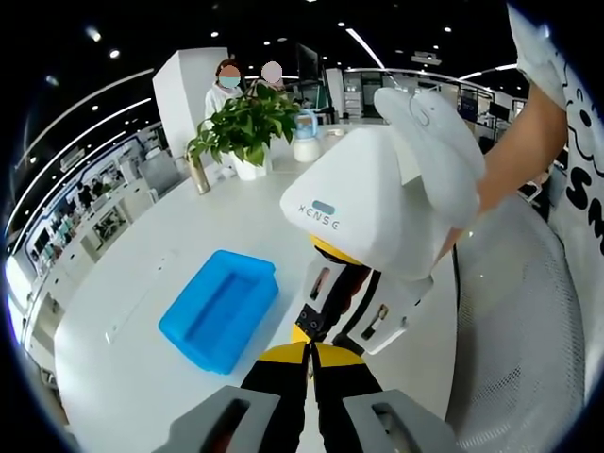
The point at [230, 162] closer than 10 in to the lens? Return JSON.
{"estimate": false}

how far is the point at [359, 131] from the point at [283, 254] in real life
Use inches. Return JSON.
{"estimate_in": 12.2}

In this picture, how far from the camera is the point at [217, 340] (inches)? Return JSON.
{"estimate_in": 9.5}

